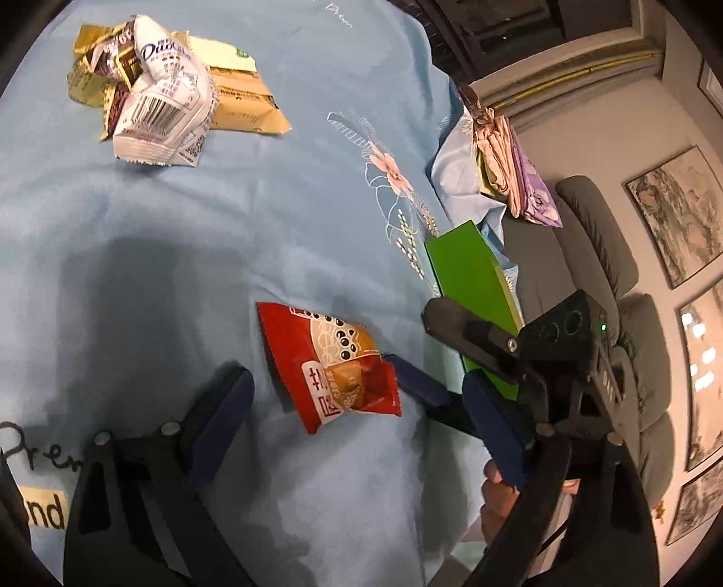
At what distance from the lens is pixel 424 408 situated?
20.0cm

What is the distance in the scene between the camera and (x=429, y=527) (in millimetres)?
143

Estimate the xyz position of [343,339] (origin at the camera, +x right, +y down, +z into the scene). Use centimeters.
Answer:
(-1.0, 2.3, 14.3)

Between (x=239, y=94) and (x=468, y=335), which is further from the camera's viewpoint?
(x=239, y=94)

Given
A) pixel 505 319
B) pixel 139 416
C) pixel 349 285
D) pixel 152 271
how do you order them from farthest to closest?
pixel 505 319 > pixel 349 285 > pixel 152 271 > pixel 139 416

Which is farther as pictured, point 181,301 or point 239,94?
point 239,94

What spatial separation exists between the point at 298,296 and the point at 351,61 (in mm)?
469

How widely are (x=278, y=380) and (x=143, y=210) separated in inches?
3.98

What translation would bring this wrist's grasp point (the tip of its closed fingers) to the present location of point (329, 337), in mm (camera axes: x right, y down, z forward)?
(-16, -13, 8)

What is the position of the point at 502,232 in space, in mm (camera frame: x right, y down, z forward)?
(442, -198, 773)

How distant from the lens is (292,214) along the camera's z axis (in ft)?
0.573

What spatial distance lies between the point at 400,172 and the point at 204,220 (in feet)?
1.211

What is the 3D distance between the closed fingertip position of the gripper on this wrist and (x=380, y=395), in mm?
25

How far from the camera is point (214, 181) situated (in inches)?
5.16

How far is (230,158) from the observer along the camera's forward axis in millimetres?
147

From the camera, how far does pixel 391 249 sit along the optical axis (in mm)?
271

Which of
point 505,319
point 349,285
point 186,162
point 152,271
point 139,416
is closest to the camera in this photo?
point 139,416

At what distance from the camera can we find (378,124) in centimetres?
45.2

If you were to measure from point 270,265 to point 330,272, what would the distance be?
0.157ft

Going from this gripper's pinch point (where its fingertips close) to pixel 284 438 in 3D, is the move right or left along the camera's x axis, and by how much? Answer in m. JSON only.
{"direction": "left", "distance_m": 0.033}

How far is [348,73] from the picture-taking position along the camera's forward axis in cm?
37.6

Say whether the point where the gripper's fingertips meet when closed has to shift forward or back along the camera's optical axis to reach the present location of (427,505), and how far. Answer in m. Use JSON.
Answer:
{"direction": "forward", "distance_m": 0.022}

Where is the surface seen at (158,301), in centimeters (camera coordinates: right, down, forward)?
(-8.0, 0.3, 8.8)

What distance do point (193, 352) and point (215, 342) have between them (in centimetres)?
1.1

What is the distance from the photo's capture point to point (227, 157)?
0.145 metres

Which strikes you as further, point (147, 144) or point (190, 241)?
point (190, 241)

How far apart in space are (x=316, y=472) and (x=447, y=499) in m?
0.138
